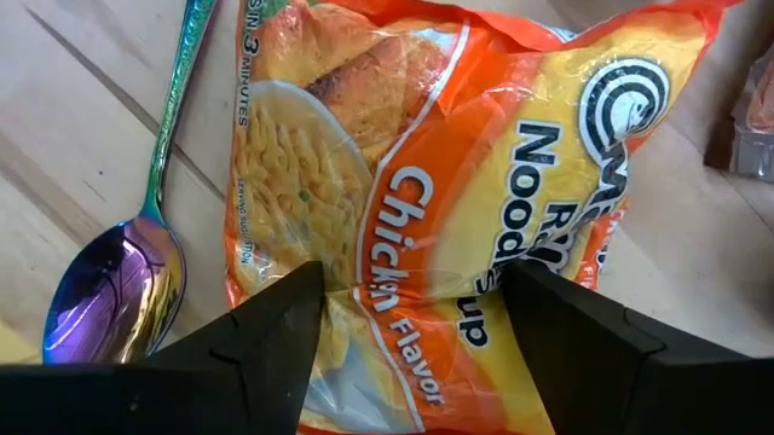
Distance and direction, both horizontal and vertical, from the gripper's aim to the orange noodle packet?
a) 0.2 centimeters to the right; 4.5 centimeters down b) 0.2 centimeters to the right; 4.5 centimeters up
b)
